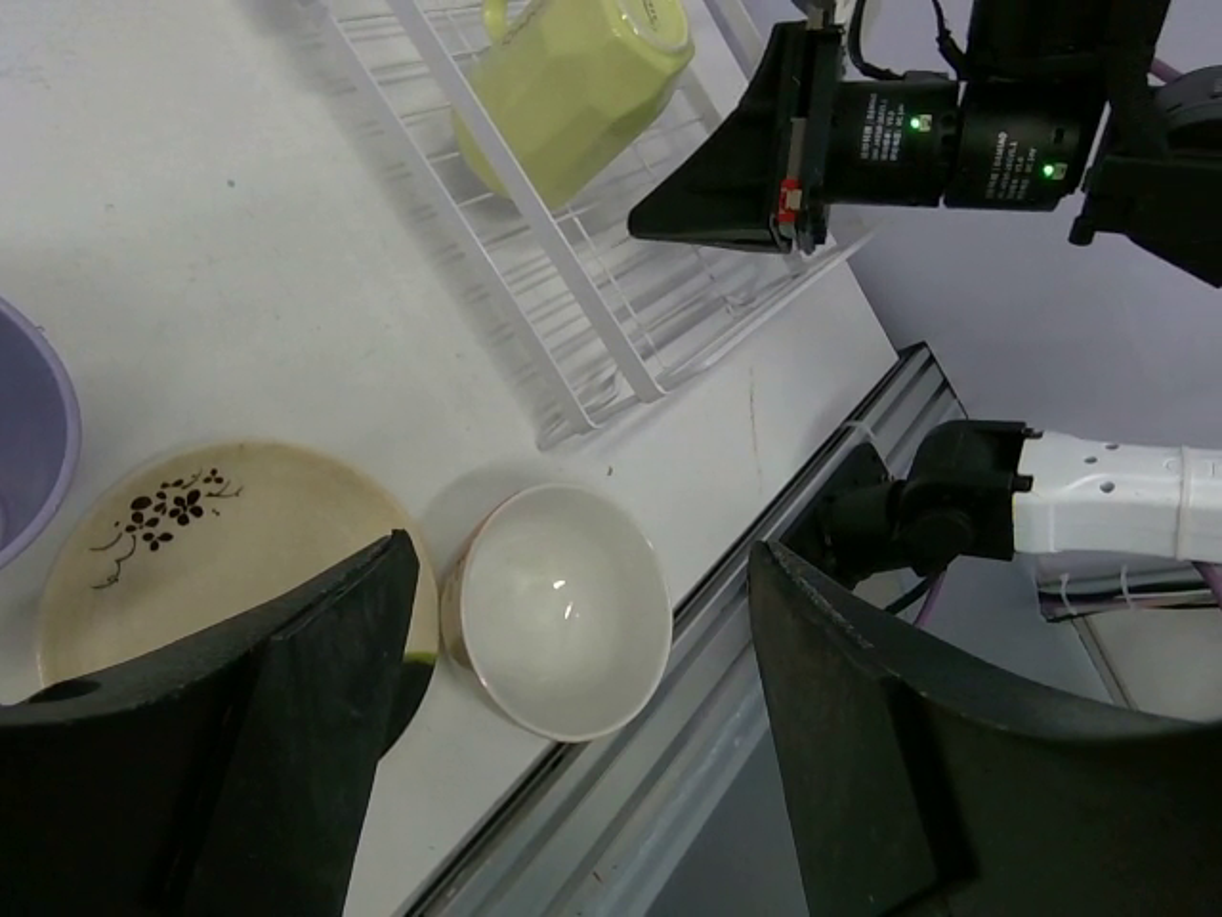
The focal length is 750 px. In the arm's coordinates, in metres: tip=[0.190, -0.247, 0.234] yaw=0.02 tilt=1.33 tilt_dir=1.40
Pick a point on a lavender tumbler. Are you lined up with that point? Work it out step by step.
Lavender tumbler: pixel (41, 415)
Going straight down, the gripper lands at: (268, 656)
Gap right in the picture ≈ -0.096 m
Gap up in the picture ≈ 0.052 m
Picture right, in the arm's axes = (cos(yaw), sin(yaw)) = (cos(0.02), sin(0.02)) = (1.000, 0.020)
Picture up, in the arm's axes = (-sin(yaw), cos(yaw)) = (-0.020, 1.000)
Move = gap right × picture right + gap up × picture up = -0.096 × (1.000, 0.020) + 0.052 × (-0.020, 1.000) = (-0.097, 0.050) m
New position = tip + move = (0.190, -0.247) + (-0.097, 0.050) = (0.093, -0.197) m
Length of the move = √((-0.097)² + 0.050²) = 0.109 m
Lined up (within 0.02 m)? 0.109 ≥ 0.02, so no
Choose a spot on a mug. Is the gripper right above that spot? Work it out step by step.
Mug: pixel (579, 75)
Going straight down, the gripper lands at: (268, 656)
Gap right in the picture ≈ 0.055 m
Gap up in the picture ≈ 0.250 m
Picture right, in the arm's axes = (cos(yaw), sin(yaw)) = (cos(0.02), sin(0.02)) = (1.000, 0.020)
Picture up, in the arm's axes = (-sin(yaw), cos(yaw)) = (-0.020, 1.000)
Move = gap right × picture right + gap up × picture up = 0.055 × (1.000, 0.020) + 0.250 × (-0.020, 1.000) = (0.050, 0.251) m
New position = tip + move = (0.190, -0.247) + (0.050, 0.251) = (0.240, 0.004) m
Length of the move = √(0.050² + 0.251²) = 0.256 m
Lined up (within 0.02 m)? 0.256 ≥ 0.02, so no
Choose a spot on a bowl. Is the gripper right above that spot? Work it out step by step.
Bowl: pixel (554, 600)
Going straight down, the gripper lands at: (268, 656)
Gap right in the picture ≈ 0.142 m
Gap up in the picture ≈ 0.043 m
Picture right, in the arm's axes = (cos(yaw), sin(yaw)) = (cos(0.02), sin(0.02)) = (1.000, 0.020)
Picture up, in the arm's axes = (-sin(yaw), cos(yaw)) = (-0.020, 1.000)
Move = gap right × picture right + gap up × picture up = 0.142 × (1.000, 0.020) + 0.043 × (-0.020, 1.000) = (0.141, 0.046) m
New position = tip + move = (0.190, -0.247) + (0.141, 0.046) = (0.331, -0.201) m
Length of the move = √(0.141² + 0.046²) = 0.148 m
Lined up (within 0.02 m)? 0.148 ≥ 0.02, so no
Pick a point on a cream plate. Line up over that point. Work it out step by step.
Cream plate: pixel (210, 533)
Going straight down, the gripper lands at: (268, 656)
Gap right in the picture ≈ -0.032 m
Gap up in the picture ≈ 0.047 m
Picture right, in the arm's axes = (cos(yaw), sin(yaw)) = (cos(0.02), sin(0.02)) = (1.000, 0.020)
Picture up, in the arm's axes = (-sin(yaw), cos(yaw)) = (-0.020, 1.000)
Move = gap right × picture right + gap up × picture up = -0.032 × (1.000, 0.020) + 0.047 × (-0.020, 1.000) = (-0.033, 0.046) m
New position = tip + move = (0.190, -0.247) + (-0.033, 0.046) = (0.157, -0.201) m
Length of the move = √((-0.033)² + 0.046²) = 0.057 m
Lined up already (within 0.02 m)? 0.057 ≥ 0.02, so no
